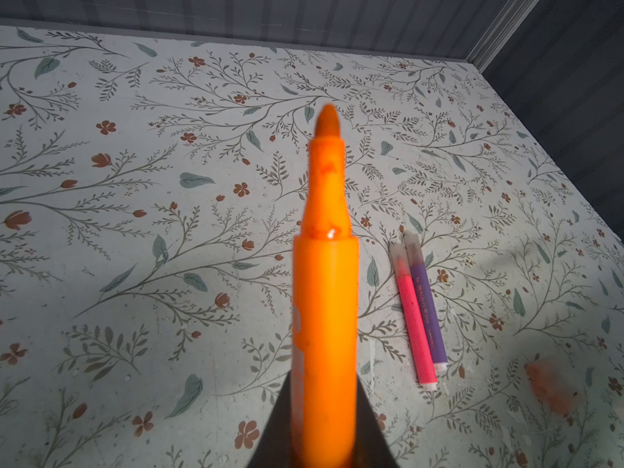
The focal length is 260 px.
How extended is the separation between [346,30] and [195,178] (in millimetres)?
404

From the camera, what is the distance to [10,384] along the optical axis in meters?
0.170

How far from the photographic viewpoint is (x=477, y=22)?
1.848 ft

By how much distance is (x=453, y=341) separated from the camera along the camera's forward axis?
267mm

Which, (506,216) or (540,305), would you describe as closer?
(540,305)

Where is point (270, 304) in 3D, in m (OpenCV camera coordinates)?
(-0.036, 0.058, 0.233)

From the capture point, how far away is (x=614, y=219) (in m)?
0.485

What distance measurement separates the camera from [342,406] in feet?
0.174

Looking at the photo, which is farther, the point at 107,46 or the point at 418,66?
the point at 418,66

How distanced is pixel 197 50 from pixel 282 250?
0.290 metres

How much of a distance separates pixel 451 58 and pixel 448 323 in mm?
613

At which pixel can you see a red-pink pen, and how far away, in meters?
[415,320], 0.252 meters

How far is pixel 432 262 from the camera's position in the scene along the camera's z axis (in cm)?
30.6

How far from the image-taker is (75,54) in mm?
298

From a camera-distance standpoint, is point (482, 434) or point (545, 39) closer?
point (482, 434)

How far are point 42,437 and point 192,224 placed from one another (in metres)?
0.157

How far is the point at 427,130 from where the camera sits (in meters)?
0.425

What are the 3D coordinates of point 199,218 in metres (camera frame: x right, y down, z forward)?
(-0.105, -0.013, 0.252)
